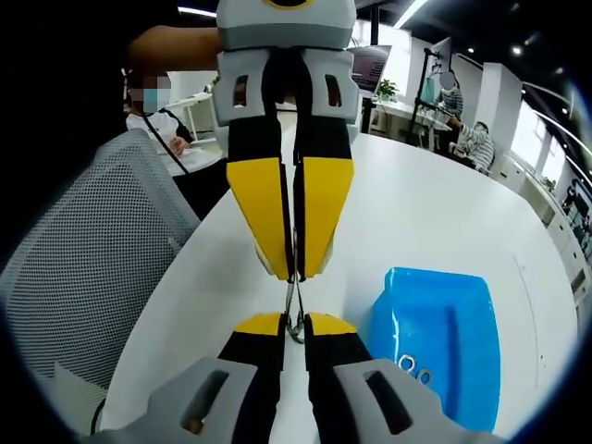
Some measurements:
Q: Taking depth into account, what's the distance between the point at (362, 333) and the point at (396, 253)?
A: About 11.0 cm apart.
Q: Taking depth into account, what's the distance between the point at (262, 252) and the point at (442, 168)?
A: About 60.1 cm apart.
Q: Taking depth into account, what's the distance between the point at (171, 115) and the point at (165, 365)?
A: About 100.1 cm apart.
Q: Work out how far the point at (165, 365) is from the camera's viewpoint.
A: Close to 10.8 cm.
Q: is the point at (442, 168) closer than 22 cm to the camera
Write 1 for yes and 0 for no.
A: 0
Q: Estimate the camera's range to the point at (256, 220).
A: Maybe 6.9 cm.
